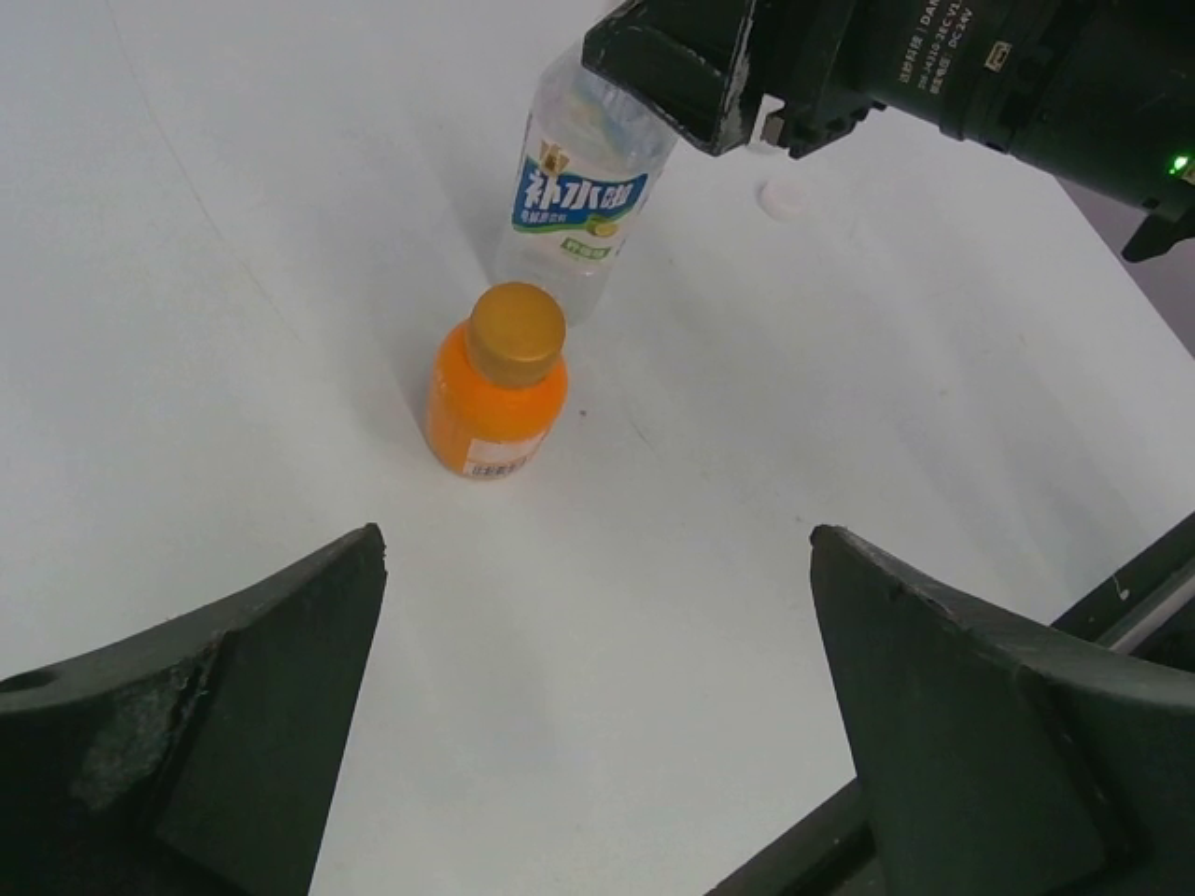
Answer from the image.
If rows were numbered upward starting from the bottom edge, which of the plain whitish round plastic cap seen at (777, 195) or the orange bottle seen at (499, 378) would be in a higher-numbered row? the plain whitish round plastic cap
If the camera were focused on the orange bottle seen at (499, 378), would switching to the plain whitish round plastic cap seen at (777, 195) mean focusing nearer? no
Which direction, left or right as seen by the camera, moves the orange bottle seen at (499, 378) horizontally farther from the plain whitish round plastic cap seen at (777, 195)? left
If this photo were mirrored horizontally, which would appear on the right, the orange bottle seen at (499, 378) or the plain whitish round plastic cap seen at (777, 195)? the orange bottle
